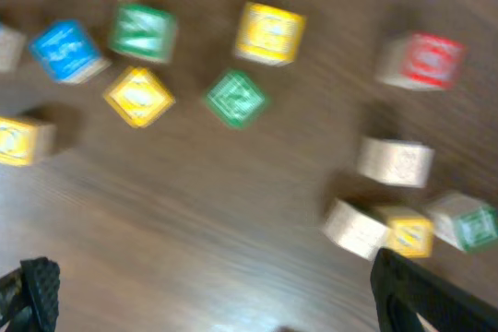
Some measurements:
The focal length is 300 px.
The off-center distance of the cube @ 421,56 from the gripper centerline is 149 millimeters right.
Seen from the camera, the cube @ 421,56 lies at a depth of 204 millimeters.
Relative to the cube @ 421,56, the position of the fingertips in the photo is lower.
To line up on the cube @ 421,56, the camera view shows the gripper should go up.
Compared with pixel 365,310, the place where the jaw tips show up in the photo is higher.
